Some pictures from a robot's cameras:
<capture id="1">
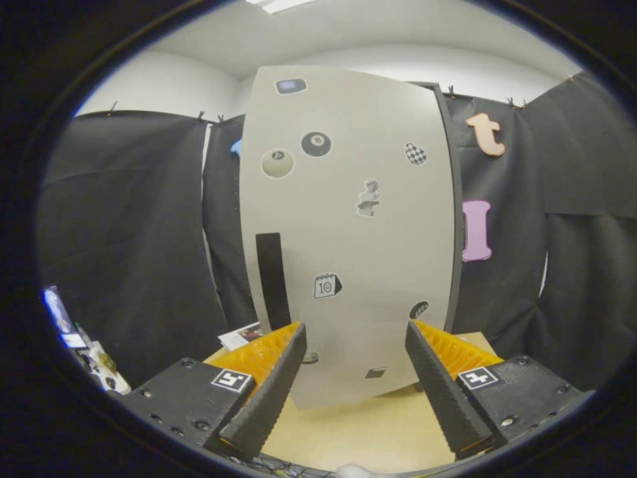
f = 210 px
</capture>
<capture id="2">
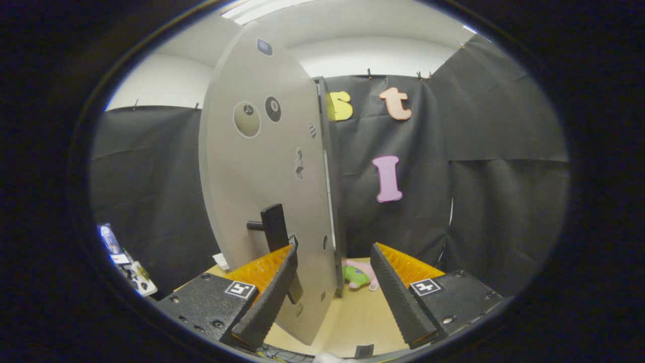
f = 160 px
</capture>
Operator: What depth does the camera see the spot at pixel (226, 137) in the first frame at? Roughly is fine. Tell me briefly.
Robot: 1114 millimeters, roughly.
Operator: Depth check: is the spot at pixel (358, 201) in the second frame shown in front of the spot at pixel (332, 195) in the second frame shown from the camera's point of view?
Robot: nope
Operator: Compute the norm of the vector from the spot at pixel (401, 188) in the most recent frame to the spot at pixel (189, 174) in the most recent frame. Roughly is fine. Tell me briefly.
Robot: Around 1611 millimeters, point to point.
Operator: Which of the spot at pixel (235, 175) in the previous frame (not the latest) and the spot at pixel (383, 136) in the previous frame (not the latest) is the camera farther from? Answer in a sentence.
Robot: It's the spot at pixel (235, 175) in the previous frame (not the latest).
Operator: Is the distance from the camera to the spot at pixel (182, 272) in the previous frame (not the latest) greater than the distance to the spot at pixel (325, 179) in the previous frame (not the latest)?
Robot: yep
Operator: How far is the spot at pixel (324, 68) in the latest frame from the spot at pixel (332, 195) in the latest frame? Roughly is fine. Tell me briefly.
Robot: About 1266 millimeters, straight-line.
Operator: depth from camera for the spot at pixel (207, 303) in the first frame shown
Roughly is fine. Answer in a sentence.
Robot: It's 1091 millimeters away.
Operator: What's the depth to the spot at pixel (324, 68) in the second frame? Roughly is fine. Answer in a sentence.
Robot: Its depth is about 1026 millimeters.
